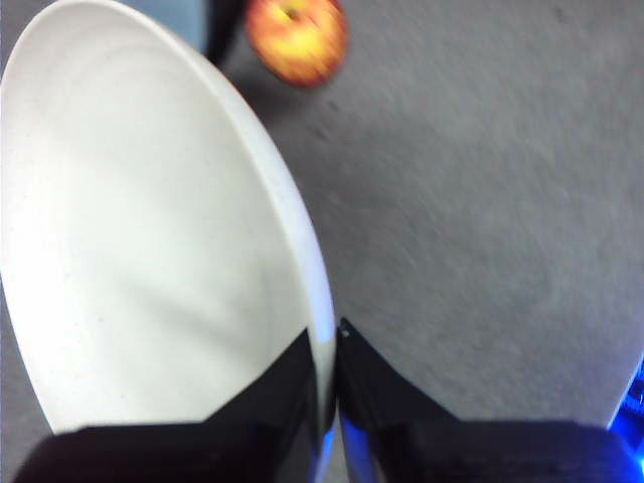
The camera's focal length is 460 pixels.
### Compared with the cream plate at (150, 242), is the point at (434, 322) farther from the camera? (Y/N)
Y

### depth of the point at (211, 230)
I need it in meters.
0.159 meters

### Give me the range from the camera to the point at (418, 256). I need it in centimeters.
32.0 centimeters

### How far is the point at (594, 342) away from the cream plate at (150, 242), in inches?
10.1 inches

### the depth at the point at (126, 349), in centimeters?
20.3 centimeters

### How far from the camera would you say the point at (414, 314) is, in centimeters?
31.6 centimeters

